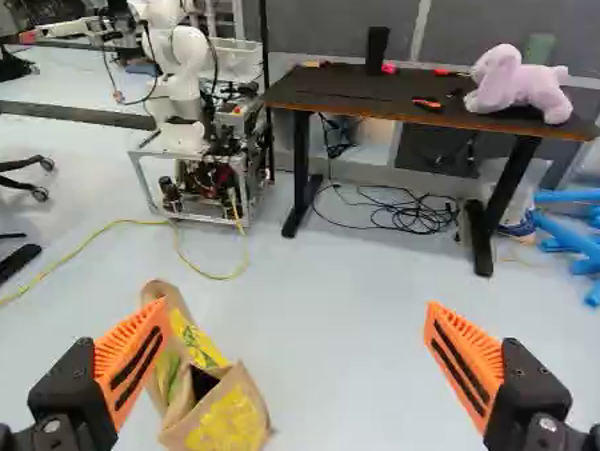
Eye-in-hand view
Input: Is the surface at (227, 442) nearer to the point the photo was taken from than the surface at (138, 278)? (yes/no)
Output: Yes
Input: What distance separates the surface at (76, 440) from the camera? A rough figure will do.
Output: 10 centimeters
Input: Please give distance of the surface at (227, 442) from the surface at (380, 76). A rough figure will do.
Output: 139 centimeters
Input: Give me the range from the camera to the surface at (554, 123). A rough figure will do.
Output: 101 centimeters
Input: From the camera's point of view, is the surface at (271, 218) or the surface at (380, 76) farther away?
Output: The surface at (271, 218)
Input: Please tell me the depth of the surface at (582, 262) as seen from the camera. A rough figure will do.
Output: 135 centimeters
